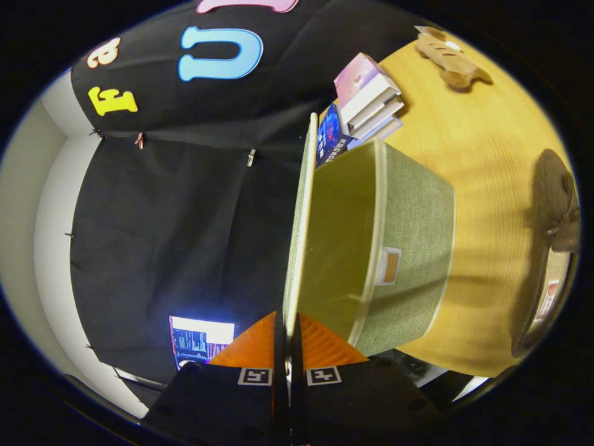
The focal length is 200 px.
For the spot at pixel (432,144) and the lit monitor located at (200,339), which is farther from the camera? Answer in a sentence.
Answer: The lit monitor located at (200,339) sits farther back.
Quick one: depth of the black cloth wall located at (166,217)? Tell me briefly.
Answer: 35.0 inches or so.
If I'm looking through this camera, how far away is the green fabric box located at (414,248)? Answer in a sentence.
Answer: I'd say 6.5 inches.
I'm trying to figure out how much farther back the spot at pixel (435,143) is than the spot at pixel (419,309). Any idea? Answer in a sentence.
Answer: The spot at pixel (435,143) is farther by 3.3 inches.
Tell me the distance from the camera to the spot at pixel (410,115). Answer in a sentence.
Answer: It's 12.6 inches away.
what's the real distance the spot at pixel (432,144) to the black cloth wall located at (166,217)
Tell me briefly.
Answer: Straight line: 43.4 inches.
Who's closer to the camera, the spot at pixel (290,137) or the spot at pixel (178,323)? Answer in a sentence.
Answer: The spot at pixel (178,323) is closer to the camera.
Estimate depth: the spot at pixel (131,217). Tell me briefly.
Answer: Around 32.4 inches.
